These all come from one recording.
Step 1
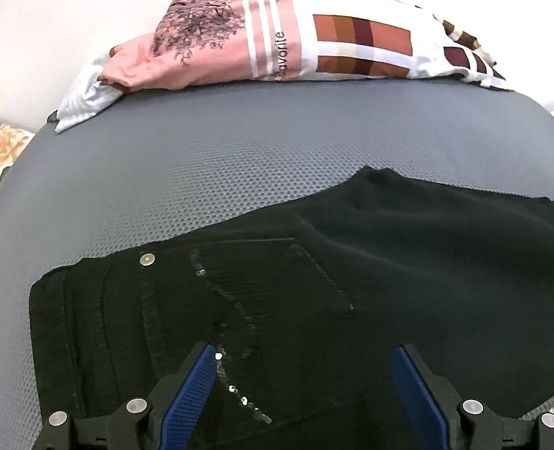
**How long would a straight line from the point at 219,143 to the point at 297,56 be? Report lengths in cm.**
18.6 centimeters

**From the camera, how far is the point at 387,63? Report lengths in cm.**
39.8 centimeters

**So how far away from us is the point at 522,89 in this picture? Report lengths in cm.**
49.3 centimeters

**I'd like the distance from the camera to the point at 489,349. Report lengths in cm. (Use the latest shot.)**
14.4 centimeters

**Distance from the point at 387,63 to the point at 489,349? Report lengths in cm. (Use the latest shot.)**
42.8 centimeters

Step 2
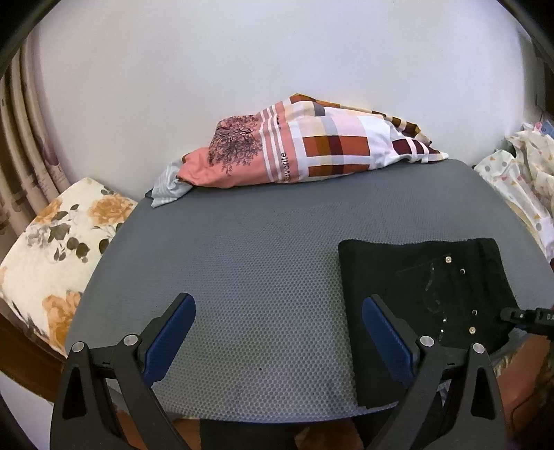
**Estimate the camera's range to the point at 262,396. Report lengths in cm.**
19.5 centimeters

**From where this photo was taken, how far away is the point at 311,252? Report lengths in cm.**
35.4 centimeters

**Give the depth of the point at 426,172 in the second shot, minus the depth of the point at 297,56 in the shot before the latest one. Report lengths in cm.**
9.6 centimeters

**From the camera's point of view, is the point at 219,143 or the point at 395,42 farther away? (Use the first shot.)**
The point at 395,42

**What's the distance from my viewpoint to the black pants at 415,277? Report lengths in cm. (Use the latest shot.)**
23.6 centimeters

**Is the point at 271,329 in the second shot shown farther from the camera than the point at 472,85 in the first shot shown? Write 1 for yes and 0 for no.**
0

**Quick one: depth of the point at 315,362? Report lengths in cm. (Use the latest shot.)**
22.0 centimeters

